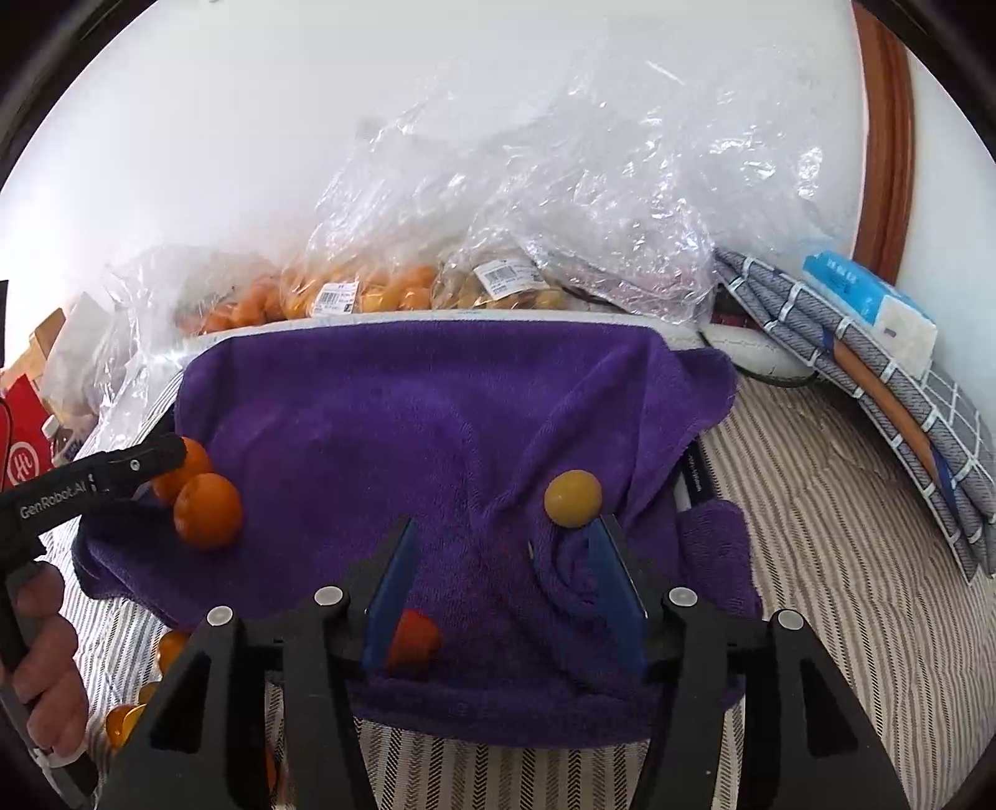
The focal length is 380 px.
### If the robot picked up the purple towel at 337,431, which horizontal direction would it need to carry it to reach the small tan ball-shaped fruit at 572,499?
Right

### Is the small tan ball-shaped fruit at 572,499 thinner than 5 centimeters in width?
Yep

